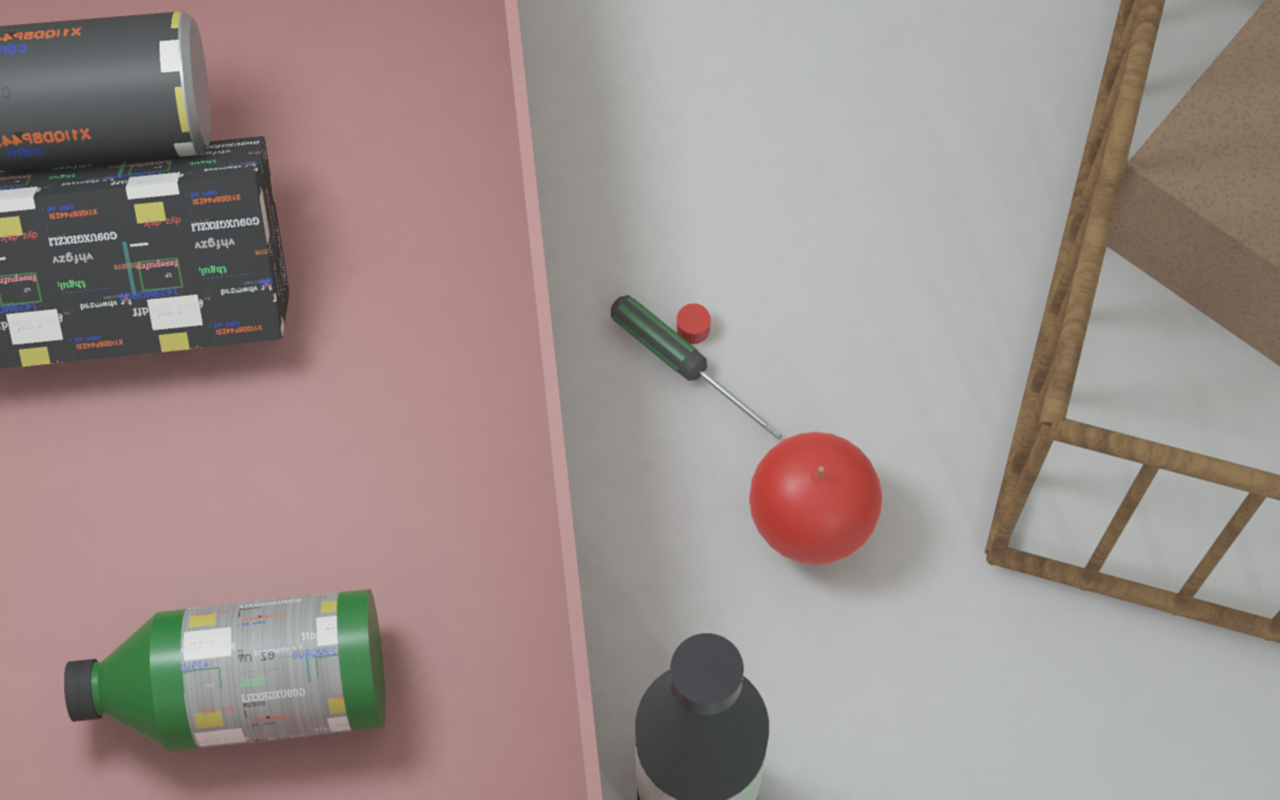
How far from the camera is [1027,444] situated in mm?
1121

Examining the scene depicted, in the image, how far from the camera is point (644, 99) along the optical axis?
4.148 ft

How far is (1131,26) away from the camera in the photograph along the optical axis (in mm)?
1186

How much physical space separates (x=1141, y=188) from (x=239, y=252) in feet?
1.546

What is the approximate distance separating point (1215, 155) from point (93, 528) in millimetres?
620

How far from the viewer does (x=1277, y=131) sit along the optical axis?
115.5 cm

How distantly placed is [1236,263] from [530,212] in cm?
36.9

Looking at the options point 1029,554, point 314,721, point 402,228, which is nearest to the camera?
point 314,721

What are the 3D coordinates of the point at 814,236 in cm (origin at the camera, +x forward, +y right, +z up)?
(122.9, 9.7, 9.1)

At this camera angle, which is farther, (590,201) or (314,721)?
(590,201)

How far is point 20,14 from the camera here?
4.217 ft

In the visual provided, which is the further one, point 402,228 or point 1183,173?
point 402,228

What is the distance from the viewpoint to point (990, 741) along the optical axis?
43.98 inches

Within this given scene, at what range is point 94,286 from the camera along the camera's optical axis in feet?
3.730

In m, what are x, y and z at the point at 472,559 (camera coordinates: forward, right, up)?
(1.153, -0.088, -0.083)

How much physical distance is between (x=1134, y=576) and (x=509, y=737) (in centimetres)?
33.6

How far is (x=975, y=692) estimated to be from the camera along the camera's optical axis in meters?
1.127

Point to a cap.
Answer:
[693,323]
